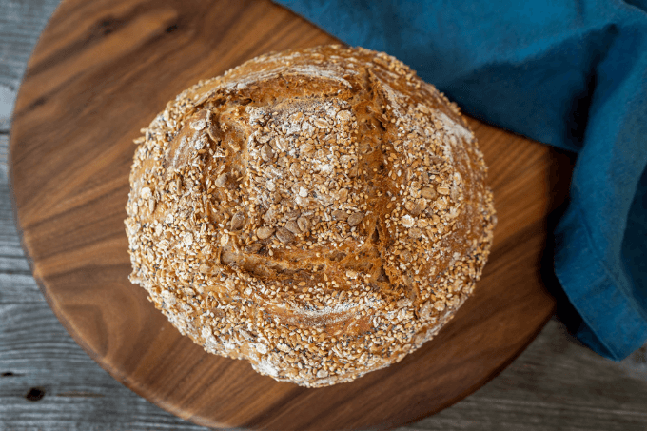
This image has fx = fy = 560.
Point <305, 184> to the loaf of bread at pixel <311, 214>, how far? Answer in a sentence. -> The Euclidean distance from point <305, 184> to the loaf of bread at pixel <311, 214> measures 0.017 metres.
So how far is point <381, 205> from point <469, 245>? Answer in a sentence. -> distance from point <381, 205> to point <469, 245> is roughly 0.072 metres
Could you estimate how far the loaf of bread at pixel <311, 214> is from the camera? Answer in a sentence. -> Measured from the camera, the loaf of bread at pixel <311, 214> is 0.318 metres away.
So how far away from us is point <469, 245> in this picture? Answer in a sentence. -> The depth at point <469, 245> is 0.358 metres.
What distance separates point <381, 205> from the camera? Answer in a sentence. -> From the look of it, point <381, 205> is 0.326 metres from the camera.
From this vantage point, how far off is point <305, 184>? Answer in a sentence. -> In this image, the depth of point <305, 184> is roughly 0.318 metres.
